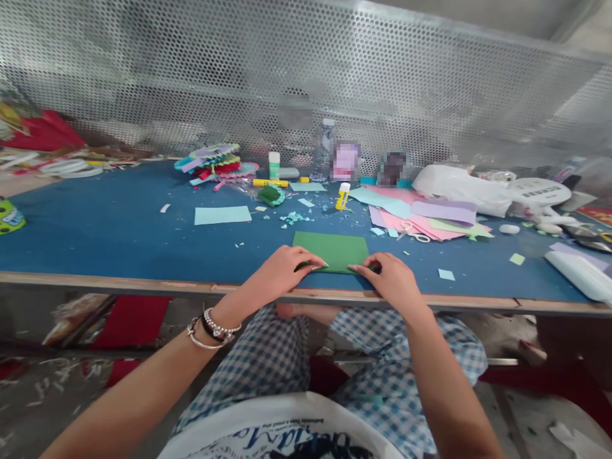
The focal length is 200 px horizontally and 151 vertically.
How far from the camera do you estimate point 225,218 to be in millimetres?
447

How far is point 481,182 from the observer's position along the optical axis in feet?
1.752

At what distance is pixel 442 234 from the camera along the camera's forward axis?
458mm

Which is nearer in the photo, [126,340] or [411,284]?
[411,284]

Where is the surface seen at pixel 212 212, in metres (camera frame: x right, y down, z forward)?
(-0.204, -0.050, 0.464)

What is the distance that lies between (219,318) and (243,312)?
0.027 m

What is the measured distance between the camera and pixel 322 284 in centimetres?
31.5

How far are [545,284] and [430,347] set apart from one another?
1.116ft

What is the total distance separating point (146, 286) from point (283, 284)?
0.190 metres

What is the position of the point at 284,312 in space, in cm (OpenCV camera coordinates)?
(-5.3, 29.4, 53.9)

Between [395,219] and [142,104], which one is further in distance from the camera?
[142,104]

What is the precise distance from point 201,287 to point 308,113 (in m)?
0.654

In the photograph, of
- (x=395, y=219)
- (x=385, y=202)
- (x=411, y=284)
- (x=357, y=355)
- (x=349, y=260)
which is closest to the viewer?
(x=411, y=284)

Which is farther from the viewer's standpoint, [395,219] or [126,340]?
[126,340]

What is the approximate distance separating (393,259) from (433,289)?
0.328 ft

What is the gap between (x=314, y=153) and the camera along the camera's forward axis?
662 millimetres

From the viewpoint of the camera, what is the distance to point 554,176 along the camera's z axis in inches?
24.66

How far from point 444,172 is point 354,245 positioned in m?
0.441

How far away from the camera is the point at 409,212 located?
21.46 inches

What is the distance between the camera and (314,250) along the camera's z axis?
0.375 m

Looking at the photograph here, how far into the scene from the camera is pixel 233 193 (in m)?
0.556

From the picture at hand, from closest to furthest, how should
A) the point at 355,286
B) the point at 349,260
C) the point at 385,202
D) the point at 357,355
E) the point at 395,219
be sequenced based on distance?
the point at 355,286, the point at 349,260, the point at 395,219, the point at 385,202, the point at 357,355

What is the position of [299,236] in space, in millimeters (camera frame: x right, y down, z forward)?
(-10, 18, 416)
